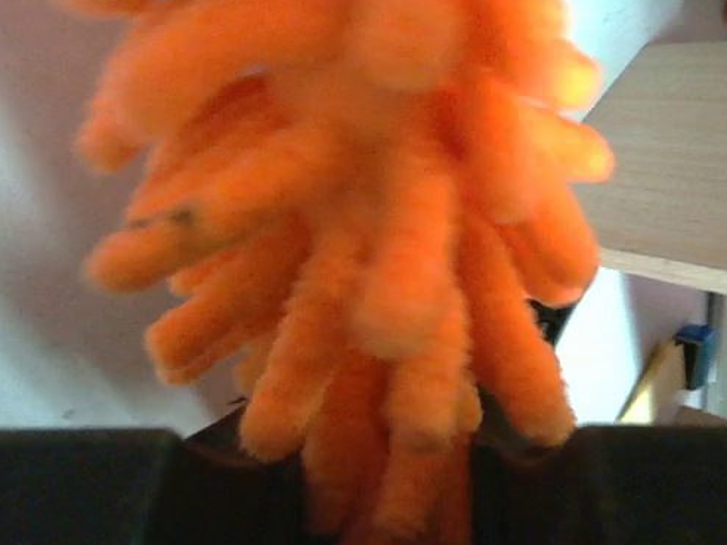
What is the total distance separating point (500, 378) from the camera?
0.089 metres

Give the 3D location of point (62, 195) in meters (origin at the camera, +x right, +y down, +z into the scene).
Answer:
(-0.060, -0.015, 0.119)

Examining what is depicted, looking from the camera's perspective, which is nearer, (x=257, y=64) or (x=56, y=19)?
(x=257, y=64)

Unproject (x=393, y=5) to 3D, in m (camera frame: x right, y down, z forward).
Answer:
(0.004, -0.037, 0.079)

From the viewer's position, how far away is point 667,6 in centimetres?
29.5

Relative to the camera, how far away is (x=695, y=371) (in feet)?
1.354

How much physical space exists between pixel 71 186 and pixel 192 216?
0.052 metres

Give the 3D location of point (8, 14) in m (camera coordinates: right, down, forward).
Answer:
(-0.064, -0.046, 0.106)

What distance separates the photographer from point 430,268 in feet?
0.259

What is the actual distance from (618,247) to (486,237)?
4.89 inches

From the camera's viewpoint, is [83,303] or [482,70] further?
[83,303]

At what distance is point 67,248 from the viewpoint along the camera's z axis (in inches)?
4.80

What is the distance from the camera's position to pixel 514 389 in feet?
0.287

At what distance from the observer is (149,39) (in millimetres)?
83

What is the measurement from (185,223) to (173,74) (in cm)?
2.1

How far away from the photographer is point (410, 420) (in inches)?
3.16

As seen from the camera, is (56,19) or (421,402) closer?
(421,402)

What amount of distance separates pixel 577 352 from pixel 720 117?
0.136 meters

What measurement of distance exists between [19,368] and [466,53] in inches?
4.14

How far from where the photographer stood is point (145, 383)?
140 mm

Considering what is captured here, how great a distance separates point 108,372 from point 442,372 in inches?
3.37
